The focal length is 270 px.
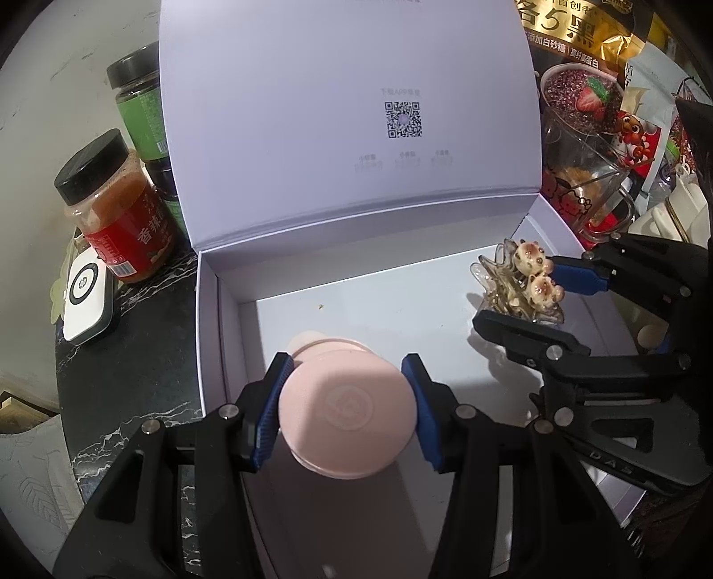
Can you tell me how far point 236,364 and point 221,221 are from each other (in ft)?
0.232

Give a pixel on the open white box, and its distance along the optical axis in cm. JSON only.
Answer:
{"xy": [209, 320], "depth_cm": 11.0}

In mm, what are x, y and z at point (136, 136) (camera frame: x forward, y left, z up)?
(111, 129, 91)

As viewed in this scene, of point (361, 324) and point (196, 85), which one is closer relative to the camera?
point (196, 85)

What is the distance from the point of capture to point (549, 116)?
16.5 centimetres

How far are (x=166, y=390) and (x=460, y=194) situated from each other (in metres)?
0.216

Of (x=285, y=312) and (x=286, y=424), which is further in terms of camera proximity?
(x=285, y=312)

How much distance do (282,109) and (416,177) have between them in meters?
0.074

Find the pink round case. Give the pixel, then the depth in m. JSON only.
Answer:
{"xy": [347, 409], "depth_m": 0.087}

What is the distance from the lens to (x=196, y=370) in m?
0.146

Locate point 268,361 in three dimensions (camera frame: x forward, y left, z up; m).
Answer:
(0.147, 0.045, -0.044)

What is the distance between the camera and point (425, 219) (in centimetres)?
14.8

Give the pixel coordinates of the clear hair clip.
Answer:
(517, 285)

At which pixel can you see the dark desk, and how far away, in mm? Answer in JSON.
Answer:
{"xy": [133, 369], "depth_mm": 142}

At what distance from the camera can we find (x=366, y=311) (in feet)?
0.544

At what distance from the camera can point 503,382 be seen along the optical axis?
14.2 centimetres

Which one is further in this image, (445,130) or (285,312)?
(285,312)

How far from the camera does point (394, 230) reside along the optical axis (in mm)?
149

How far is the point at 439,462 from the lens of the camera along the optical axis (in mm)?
63

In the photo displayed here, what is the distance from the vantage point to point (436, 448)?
0.067 metres
